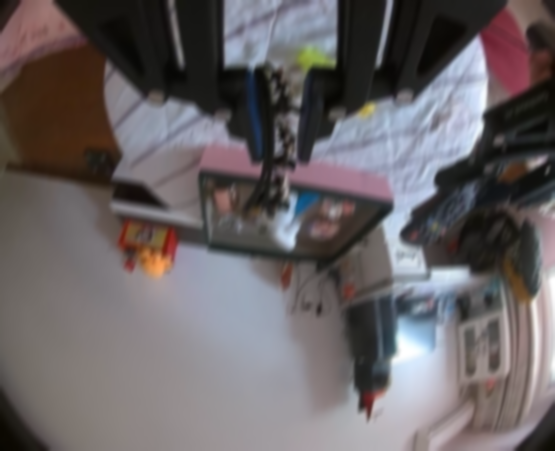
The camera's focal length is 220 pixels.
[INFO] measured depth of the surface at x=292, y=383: 108.9 centimetres
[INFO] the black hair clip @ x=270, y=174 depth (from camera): 11.7 centimetres
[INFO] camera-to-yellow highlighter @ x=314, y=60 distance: 16.3 centimetres
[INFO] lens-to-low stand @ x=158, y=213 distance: 101.5 centimetres
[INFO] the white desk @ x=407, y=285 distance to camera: 95.0 centimetres
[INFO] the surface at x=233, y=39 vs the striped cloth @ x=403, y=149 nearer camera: the surface at x=233, y=39
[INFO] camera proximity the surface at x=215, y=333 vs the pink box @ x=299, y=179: the pink box @ x=299, y=179
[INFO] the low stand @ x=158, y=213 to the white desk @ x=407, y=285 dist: 130.5 centimetres
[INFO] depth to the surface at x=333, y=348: 124.3 centimetres
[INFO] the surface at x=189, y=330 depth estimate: 110.1 centimetres
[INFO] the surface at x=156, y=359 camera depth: 96.1 centimetres
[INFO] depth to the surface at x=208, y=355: 106.5 centimetres
